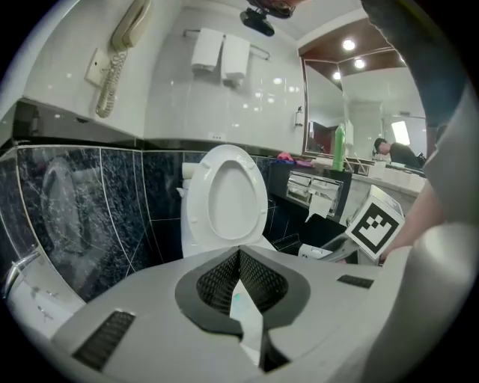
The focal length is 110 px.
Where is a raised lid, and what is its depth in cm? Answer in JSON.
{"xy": [227, 198], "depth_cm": 48.2}
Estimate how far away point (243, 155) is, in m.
0.47
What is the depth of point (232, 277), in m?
0.09
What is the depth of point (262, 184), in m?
0.50
